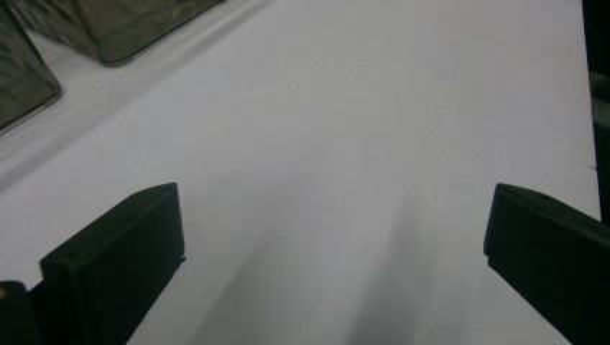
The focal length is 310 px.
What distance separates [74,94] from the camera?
0.17 m

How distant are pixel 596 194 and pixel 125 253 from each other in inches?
8.01

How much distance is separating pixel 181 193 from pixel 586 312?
13.6 cm

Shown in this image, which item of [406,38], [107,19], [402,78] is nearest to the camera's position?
[107,19]

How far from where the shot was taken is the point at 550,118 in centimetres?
18.8

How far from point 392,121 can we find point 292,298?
0.11 m

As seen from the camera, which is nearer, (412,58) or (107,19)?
(107,19)

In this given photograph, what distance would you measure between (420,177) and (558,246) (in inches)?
3.56

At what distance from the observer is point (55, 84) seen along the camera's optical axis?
16.5 cm

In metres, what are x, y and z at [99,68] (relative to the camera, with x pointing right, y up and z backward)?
(-0.123, 0.063, -0.185)

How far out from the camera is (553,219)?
2.58 inches

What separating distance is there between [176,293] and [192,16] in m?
0.19

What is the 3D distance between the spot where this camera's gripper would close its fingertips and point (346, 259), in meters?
0.03

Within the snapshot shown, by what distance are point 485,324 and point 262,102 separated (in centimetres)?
14.6

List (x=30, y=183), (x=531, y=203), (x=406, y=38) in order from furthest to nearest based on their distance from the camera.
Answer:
1. (x=406, y=38)
2. (x=30, y=183)
3. (x=531, y=203)

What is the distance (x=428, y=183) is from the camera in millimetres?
152

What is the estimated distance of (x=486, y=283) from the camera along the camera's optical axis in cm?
12.4

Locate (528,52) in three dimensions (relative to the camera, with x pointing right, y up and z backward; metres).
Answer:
(0.167, 0.090, -0.231)

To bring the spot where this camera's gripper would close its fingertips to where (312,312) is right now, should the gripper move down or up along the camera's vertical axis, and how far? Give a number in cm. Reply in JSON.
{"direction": "down", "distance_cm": 4.3}

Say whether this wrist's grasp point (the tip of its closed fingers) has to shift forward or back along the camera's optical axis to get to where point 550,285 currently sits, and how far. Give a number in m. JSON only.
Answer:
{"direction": "back", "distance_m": 0.047}

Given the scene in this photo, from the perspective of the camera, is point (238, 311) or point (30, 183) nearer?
point (238, 311)

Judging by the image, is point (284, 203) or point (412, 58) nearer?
point (284, 203)

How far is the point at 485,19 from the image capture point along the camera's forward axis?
25.9 cm

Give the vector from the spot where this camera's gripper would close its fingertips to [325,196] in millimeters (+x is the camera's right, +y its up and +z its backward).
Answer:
(0, -3, -30)

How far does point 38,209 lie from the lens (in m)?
0.13

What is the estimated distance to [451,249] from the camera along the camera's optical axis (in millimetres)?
132

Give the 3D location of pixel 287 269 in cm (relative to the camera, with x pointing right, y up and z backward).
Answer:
(-0.7, -3.8, -12.2)
